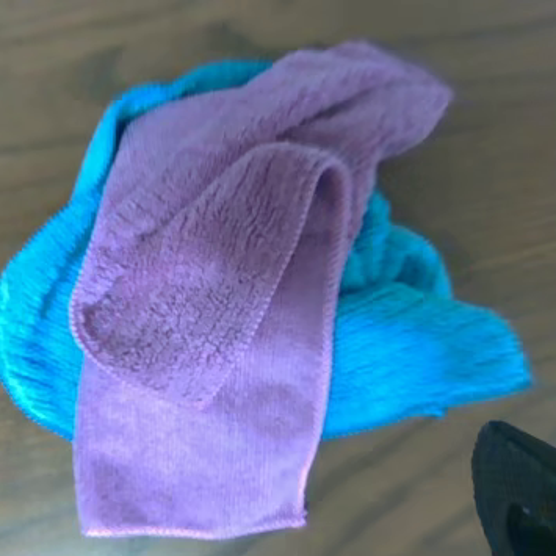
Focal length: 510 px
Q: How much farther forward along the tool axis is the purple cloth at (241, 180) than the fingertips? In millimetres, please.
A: 118
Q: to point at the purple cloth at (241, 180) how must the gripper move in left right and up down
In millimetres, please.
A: 8 to the right and 25 up
